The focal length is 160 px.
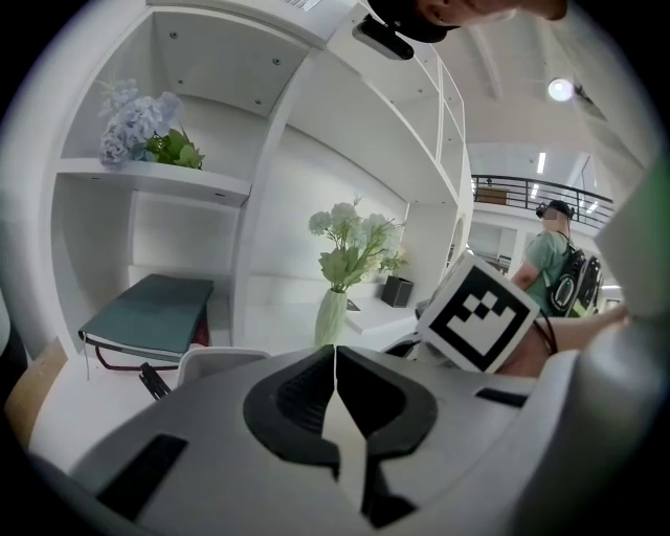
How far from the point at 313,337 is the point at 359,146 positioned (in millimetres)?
519

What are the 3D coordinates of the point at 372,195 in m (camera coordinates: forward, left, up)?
(0.574, -0.148, 0.284)

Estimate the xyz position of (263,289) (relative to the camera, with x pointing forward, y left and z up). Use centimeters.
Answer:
(41.4, 19.6, -6.0)

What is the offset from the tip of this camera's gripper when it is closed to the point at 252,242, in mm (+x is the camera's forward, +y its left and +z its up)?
(57, 101, 83)

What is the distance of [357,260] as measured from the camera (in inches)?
10.83

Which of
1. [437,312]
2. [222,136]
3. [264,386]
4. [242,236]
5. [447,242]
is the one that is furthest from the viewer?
[447,242]

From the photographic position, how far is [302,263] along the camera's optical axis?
18.96 inches

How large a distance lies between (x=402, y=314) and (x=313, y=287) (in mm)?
356

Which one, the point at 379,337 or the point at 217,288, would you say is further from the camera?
the point at 379,337

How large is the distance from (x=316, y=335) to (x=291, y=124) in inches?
20.69

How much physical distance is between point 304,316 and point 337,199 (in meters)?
0.379

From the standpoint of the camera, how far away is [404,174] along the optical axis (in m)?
0.464

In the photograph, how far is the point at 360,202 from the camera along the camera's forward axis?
1.812 ft

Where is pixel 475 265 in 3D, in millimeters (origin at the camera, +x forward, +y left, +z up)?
(78, -87, 2)

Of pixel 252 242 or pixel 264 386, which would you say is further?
pixel 252 242

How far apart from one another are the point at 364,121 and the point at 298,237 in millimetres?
344

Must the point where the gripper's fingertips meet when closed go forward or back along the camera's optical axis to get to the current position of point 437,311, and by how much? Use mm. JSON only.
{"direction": "back", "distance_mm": 21}

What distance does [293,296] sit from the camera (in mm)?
477

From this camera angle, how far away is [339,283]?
0.282 meters

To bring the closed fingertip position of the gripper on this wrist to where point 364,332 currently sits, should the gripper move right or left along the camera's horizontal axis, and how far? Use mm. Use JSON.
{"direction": "right", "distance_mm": 74}

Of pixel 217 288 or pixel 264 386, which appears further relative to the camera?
pixel 217 288

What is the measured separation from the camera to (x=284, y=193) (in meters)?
0.392

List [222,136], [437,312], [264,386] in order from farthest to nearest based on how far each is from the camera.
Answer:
[222,136], [437,312], [264,386]

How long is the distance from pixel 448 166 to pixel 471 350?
0.827 metres

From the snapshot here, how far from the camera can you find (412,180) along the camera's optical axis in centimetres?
48.7

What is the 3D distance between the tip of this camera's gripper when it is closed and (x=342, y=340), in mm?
270

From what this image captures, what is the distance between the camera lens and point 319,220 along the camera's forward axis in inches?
10.07
